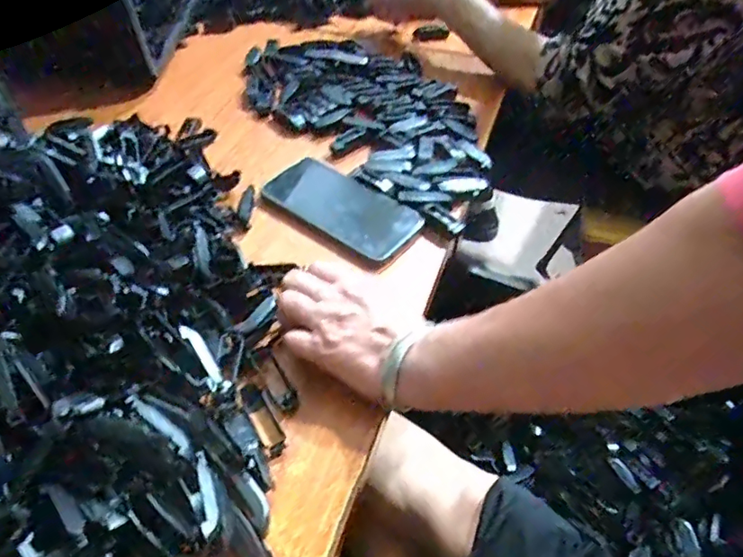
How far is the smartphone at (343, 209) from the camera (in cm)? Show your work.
Edges: (281, 172), (406, 244)
Actual span parallel to the image plane ≈ 14.6 cm
Span in the image = √((406 - 281)² + (244 - 172)²) = 144 px
Focal length ≈ 530 px
Distance = focal length × actual span / span in the image = 530 × 14.6 / 144 = 53.7 cm
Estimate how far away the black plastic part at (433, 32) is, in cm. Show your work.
Edges: (412, 34), (449, 30)
Actual span parallel to the image plane ≈ 5.6 cm
Span in the image = √((449 - 412)² + (34 - 30)²) = 37 px
Distance = focal length × actual span / span in the image = 530 × 5.6 / 37 = 80.2 cm
